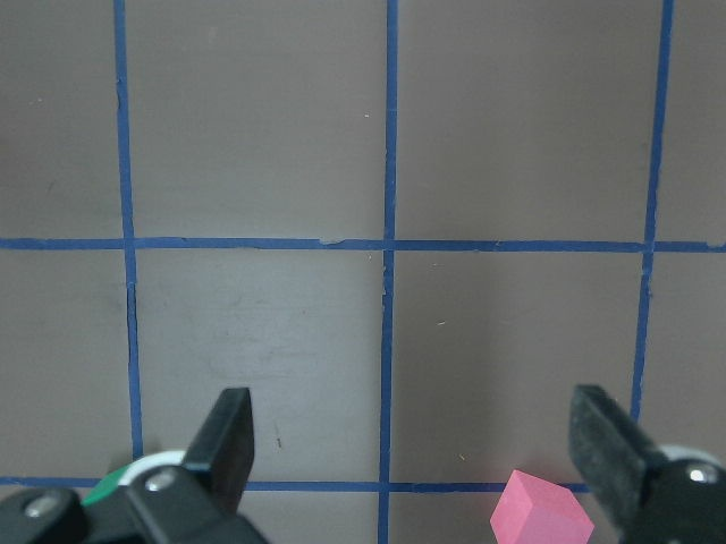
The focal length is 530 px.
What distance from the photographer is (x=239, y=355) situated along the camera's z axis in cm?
50.4

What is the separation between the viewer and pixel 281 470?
519mm

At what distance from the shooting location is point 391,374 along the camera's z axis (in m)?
0.506

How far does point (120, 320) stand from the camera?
500 mm

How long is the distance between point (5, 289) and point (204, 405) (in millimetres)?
215

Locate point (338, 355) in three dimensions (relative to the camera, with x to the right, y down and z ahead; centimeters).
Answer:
(-3.2, 8.0, 50.4)

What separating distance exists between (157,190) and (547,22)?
1.243 ft

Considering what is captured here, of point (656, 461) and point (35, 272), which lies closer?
point (656, 461)

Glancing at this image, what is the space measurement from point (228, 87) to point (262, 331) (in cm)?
22.4

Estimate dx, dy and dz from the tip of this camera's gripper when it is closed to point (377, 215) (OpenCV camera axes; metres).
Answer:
(-0.007, -0.089, 0.327)

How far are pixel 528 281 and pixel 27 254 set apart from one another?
18.34 inches

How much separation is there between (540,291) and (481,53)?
0.726ft

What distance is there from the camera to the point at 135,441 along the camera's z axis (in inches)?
20.30

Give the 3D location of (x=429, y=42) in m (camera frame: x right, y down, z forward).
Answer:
(0.050, -0.201, 0.466)

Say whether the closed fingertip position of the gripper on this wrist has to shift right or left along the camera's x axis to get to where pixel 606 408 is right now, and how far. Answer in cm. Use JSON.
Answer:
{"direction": "right", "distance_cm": 4.5}

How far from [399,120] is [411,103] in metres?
0.018

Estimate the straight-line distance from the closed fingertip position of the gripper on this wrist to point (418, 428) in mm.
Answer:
373

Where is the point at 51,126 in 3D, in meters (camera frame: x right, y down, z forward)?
(-0.289, -0.130, 0.477)

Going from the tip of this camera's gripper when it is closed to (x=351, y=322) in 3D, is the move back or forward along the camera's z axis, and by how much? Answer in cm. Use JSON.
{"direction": "forward", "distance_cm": 34.0}

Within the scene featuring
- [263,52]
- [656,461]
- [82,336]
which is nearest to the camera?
[656,461]

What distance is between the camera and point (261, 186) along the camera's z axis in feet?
1.585

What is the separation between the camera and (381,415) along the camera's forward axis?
1.678ft

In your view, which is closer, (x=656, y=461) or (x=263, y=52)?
(x=656, y=461)

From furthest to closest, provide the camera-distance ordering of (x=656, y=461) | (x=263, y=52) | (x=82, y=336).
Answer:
1. (x=82, y=336)
2. (x=263, y=52)
3. (x=656, y=461)

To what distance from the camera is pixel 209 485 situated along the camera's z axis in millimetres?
109

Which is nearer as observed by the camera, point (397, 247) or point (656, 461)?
point (656, 461)

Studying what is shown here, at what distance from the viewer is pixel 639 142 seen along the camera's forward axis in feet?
1.565
